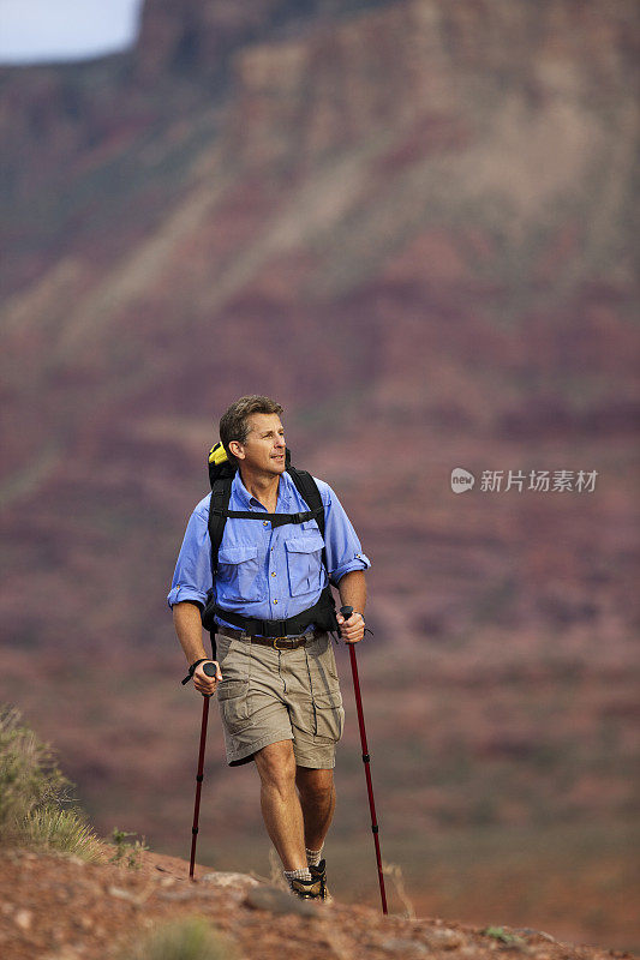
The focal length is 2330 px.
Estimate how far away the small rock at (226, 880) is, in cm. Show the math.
Opposite edges: (201, 878), (259, 882)
Actual span ≈ 28.9 cm
Span in the image = sqrt((259 - 201)^2 + (882 - 878)^2) = 58 px
Depth = focal length * actual span / span in the image = 2330 * 28.9 / 58 = 1161.0 cm
